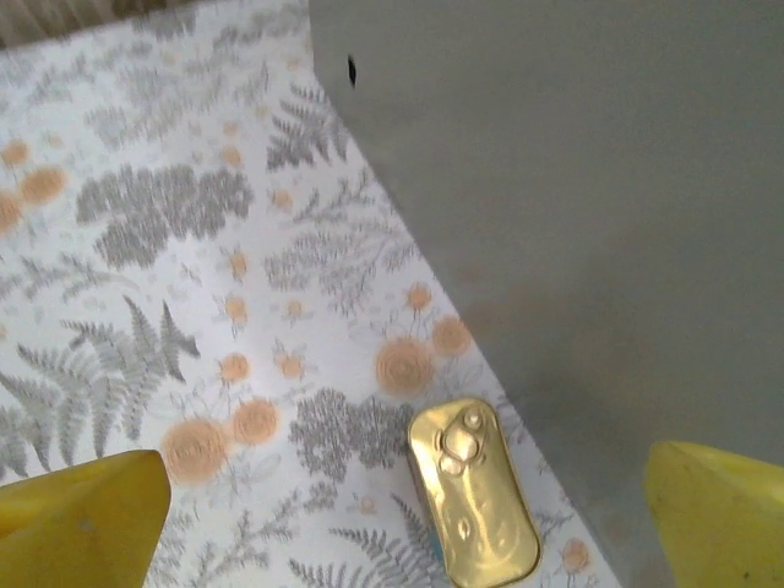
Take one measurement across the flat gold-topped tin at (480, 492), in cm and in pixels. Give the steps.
Actual span: about 5.3 cm
Opposite edges: (429, 509), (517, 481)
Span in the image = sqrt((517 - 429)^2 + (509 - 481)^2) = 92 px
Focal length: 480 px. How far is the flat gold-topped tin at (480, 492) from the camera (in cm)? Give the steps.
Distance from the camera = focal length * actual span / span in the image = 480 * 5.3 / 92 = 27.7 cm
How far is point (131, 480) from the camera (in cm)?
8.4
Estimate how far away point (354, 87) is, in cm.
34.9
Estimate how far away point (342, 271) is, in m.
0.359
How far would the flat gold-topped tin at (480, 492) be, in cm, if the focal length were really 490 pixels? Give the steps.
Distance from the camera = focal length * actual span / span in the image = 490 * 5.3 / 92 = 28.2 cm
